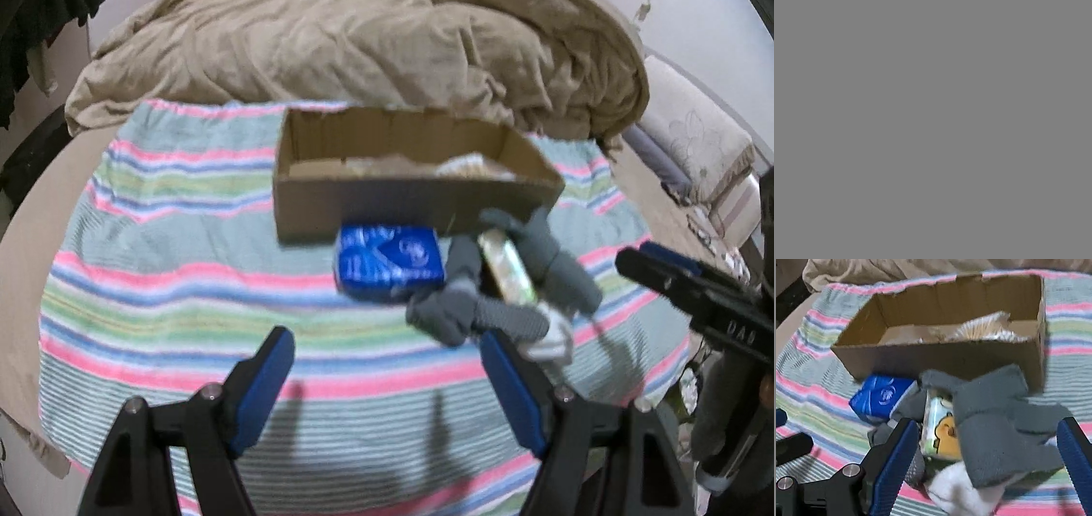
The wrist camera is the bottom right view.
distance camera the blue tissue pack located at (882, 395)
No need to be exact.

Looks like 27 centimetres.

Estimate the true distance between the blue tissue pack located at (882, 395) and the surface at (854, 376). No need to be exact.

Looks like 10 centimetres.

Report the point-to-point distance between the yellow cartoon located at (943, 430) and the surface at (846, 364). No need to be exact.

18 centimetres

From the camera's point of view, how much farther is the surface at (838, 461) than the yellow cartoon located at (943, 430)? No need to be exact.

6 centimetres behind.

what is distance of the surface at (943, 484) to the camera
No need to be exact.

The camera is 19 centimetres from the surface at (943, 484).

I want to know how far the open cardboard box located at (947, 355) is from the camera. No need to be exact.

The depth is 23 centimetres.

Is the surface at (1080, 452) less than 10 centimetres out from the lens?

Yes

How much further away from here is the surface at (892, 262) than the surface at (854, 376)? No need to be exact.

That's about 17 centimetres.

